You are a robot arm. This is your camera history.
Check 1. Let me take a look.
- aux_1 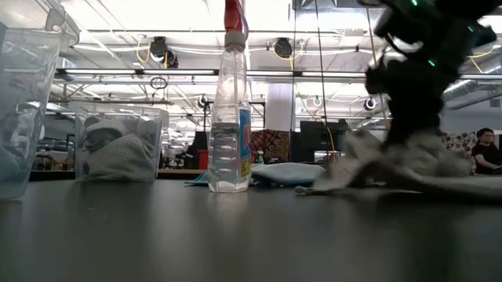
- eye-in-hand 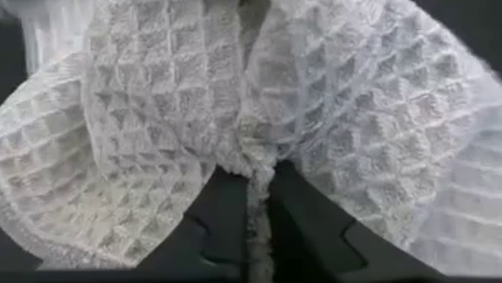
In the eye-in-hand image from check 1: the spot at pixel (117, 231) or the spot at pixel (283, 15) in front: The spot at pixel (283, 15)
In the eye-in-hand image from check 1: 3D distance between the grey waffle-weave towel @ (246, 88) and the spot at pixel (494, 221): 71 millimetres
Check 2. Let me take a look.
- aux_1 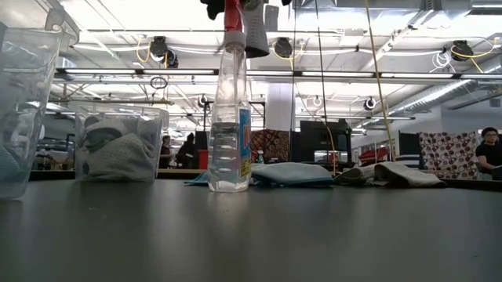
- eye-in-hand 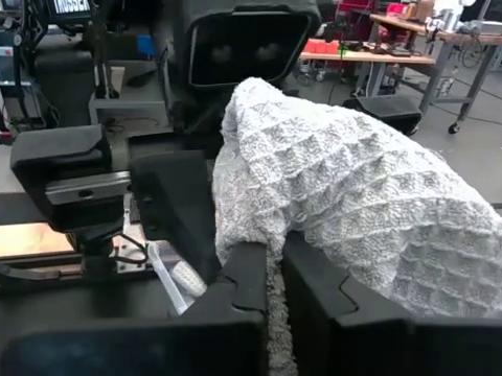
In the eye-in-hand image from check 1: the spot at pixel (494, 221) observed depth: 114 millimetres
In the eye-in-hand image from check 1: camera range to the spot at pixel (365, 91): 102 millimetres
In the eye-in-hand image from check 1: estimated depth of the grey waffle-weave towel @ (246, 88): 94 millimetres
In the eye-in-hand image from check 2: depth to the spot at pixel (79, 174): 147 millimetres
